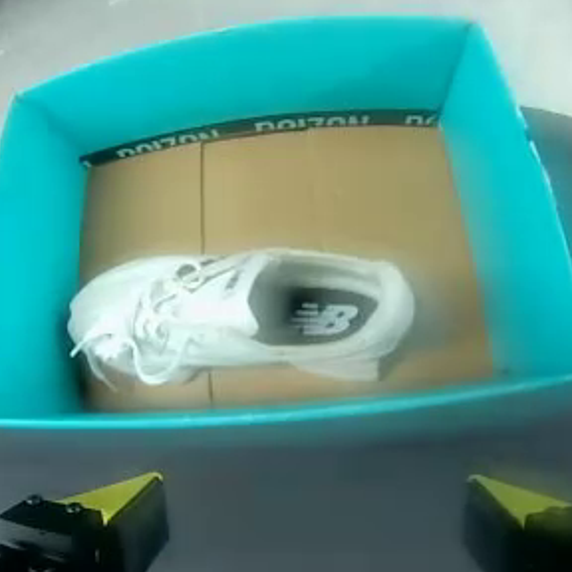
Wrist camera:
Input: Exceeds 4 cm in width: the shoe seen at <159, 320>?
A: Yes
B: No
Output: A
